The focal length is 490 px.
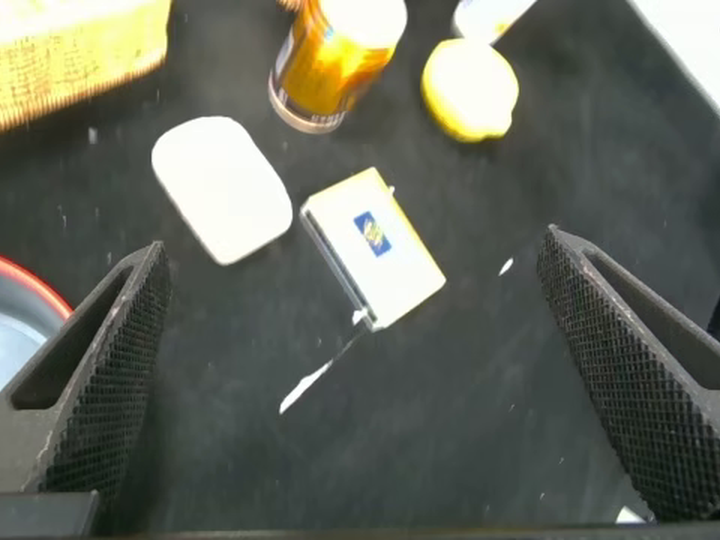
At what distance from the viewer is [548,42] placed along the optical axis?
21.31 inches

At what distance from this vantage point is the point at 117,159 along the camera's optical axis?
0.276 metres

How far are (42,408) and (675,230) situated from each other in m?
0.611

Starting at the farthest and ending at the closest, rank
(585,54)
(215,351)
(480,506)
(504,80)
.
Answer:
(585,54) → (504,80) → (480,506) → (215,351)

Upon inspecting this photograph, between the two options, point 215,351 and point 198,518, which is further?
point 215,351

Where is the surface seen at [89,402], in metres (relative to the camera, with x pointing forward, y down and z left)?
(0.074, 0.021, 0.043)

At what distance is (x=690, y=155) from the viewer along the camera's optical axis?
0.606 m

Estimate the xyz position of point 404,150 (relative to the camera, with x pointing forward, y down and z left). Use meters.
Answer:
(0.389, -0.095, -0.034)

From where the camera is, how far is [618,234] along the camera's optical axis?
491mm

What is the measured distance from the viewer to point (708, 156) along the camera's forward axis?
627mm

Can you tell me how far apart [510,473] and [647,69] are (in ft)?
1.773

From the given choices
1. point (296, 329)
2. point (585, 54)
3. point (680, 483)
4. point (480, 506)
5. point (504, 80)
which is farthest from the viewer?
point (585, 54)

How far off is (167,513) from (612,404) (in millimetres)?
218

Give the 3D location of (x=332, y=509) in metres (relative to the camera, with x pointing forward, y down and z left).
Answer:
(0.271, 0.134, 0.016)

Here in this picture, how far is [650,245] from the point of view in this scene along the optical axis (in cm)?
51.2

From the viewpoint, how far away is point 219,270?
11.20 inches

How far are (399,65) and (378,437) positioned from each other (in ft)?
0.997

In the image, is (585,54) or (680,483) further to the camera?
(585,54)

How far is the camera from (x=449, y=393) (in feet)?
1.104

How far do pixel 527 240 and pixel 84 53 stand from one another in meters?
0.353

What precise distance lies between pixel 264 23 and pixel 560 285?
13.28 inches

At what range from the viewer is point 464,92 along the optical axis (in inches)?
15.29

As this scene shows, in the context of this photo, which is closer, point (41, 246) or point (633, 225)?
point (41, 246)
